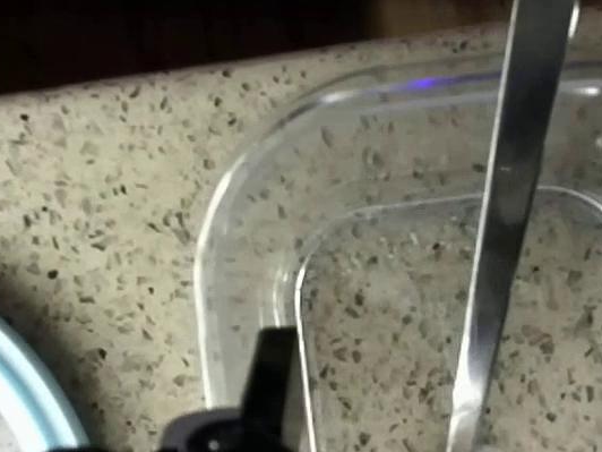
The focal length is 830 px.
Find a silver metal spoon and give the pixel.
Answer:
[501, 246]

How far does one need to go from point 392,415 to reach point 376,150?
76 mm

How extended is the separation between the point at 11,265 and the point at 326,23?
92.1cm

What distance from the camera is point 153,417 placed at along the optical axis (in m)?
0.233

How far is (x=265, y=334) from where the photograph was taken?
14.9 cm

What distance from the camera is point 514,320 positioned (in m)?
0.230

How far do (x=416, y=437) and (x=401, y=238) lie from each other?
57mm

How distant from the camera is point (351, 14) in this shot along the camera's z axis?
1.112m

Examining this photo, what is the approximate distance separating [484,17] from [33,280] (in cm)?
96.2

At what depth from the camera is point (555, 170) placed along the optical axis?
0.777 feet

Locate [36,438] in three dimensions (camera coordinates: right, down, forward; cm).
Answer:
(-6.9, 5.7, 22.4)

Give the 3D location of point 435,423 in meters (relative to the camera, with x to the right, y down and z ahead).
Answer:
(0.038, 0.055, 0.227)

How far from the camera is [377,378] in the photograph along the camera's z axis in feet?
0.755

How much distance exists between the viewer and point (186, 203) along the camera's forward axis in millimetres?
243

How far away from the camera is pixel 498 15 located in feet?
3.610
